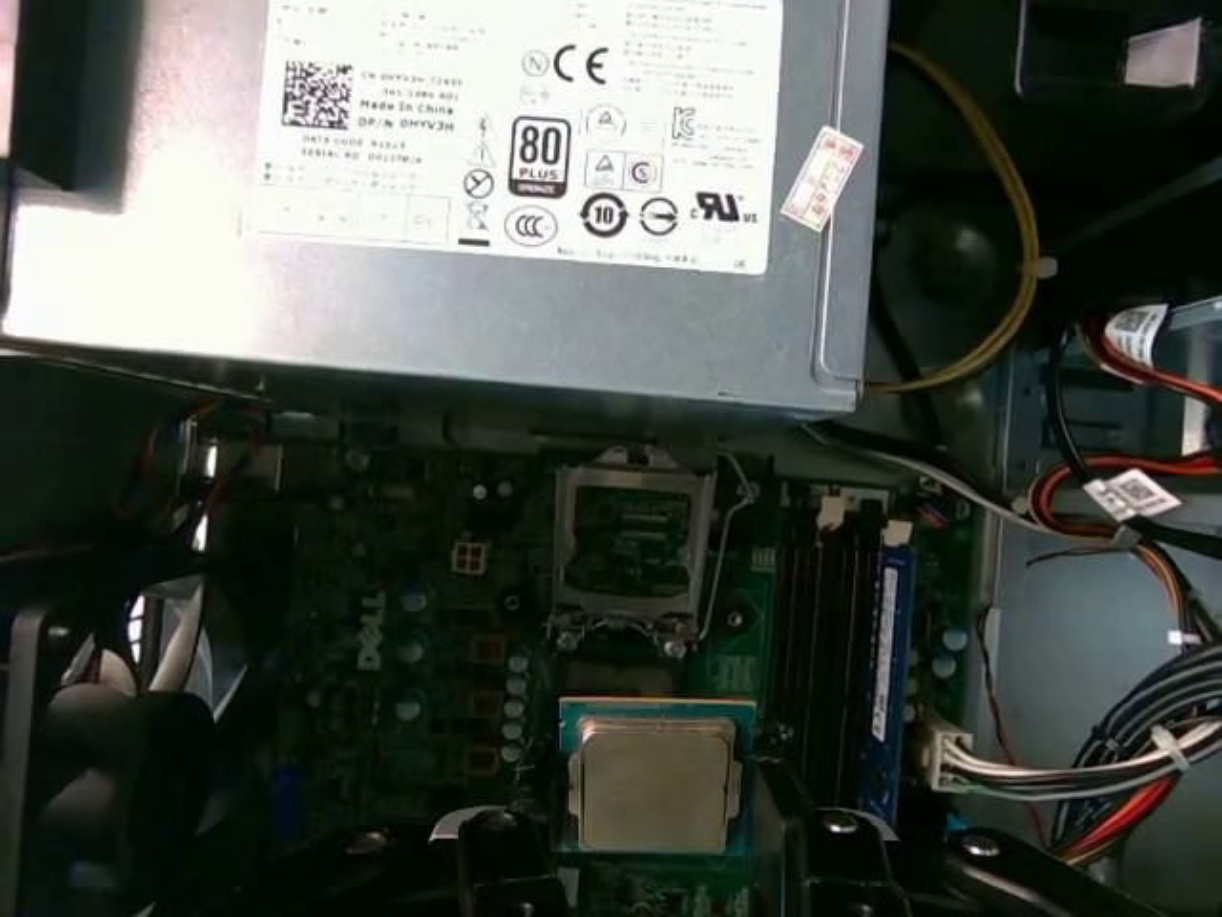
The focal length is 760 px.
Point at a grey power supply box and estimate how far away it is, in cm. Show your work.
Location: (440, 191)
Edges: (79, 161), (874, 212)
Size in the image = √((874 - 79)² + (212 - 161)²) = 797 px
Physical size ≈ 11.9 cm
Distance from the camera = focal length × physical size / size in the image = 760 × 11.9 / 797 = 11.3 cm
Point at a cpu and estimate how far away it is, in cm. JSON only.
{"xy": [653, 784], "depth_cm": 14.4}
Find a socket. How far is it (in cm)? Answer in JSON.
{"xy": [631, 539], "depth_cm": 25.1}
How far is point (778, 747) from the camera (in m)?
0.149
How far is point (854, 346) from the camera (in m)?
0.114
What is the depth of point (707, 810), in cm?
14.7
